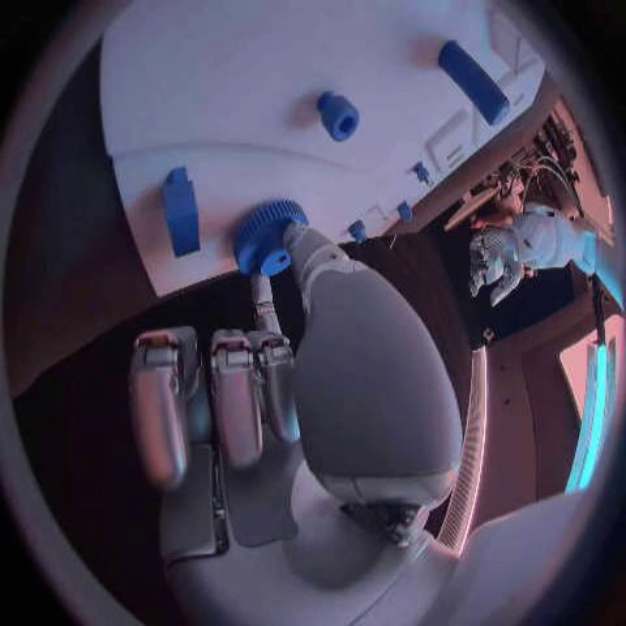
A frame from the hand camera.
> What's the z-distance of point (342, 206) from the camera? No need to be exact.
17 centimeters.
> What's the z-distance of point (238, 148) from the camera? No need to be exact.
7 centimeters.
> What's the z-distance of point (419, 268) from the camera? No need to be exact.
130 centimeters.
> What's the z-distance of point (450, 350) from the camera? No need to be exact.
131 centimeters.
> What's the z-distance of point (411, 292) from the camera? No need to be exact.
106 centimeters.
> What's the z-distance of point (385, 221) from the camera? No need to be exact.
29 centimeters.
